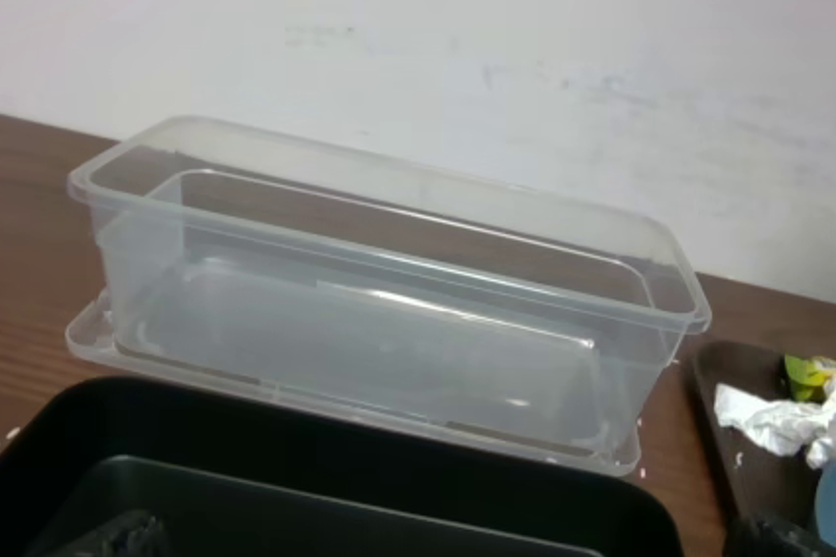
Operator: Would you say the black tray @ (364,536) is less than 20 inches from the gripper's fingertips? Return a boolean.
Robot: true
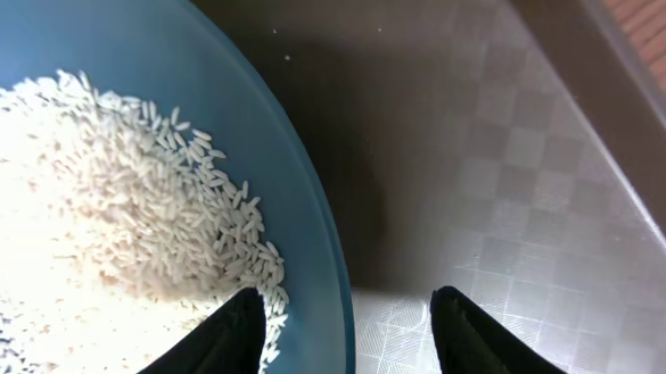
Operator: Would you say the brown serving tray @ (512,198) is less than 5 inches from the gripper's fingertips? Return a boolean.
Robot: true
